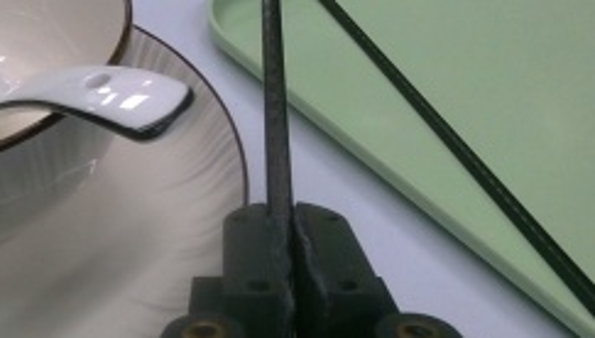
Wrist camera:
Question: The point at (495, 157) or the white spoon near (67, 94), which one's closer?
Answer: the white spoon near (67, 94)

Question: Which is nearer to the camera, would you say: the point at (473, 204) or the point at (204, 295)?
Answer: the point at (204, 295)

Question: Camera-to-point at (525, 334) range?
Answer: approx. 0.193 metres

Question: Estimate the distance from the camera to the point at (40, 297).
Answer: approx. 0.154 metres

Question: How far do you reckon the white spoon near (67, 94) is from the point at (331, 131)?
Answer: approx. 0.134 metres

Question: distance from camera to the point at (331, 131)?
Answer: approx. 0.228 metres

